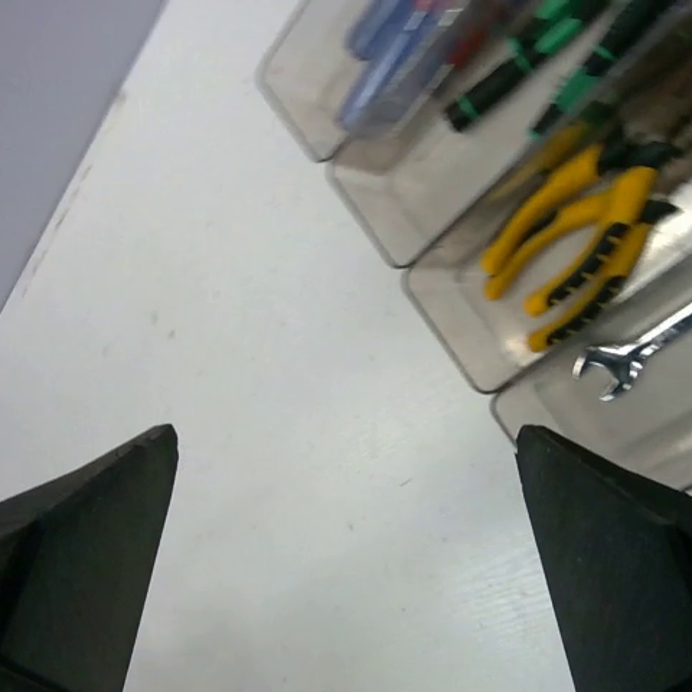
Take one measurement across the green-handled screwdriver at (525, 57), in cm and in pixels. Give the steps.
Real size ≈ 2.1 cm
Endpoints: (509, 39), (535, 68)
Apparent size = √((535 - 509)² + (68 - 39)²) = 39 px
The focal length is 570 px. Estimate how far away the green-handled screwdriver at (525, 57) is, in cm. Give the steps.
Distance from the camera = focal length × real size / apparent size = 570 × 2.1 / 39 = 30.7 cm
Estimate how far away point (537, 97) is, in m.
0.30
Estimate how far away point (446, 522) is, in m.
0.36
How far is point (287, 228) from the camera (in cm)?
41.3
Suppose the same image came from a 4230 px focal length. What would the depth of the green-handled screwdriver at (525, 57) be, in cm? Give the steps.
Distance from the camera = focal length × real size / apparent size = 4230 × 2.1 / 39 = 227.8 cm
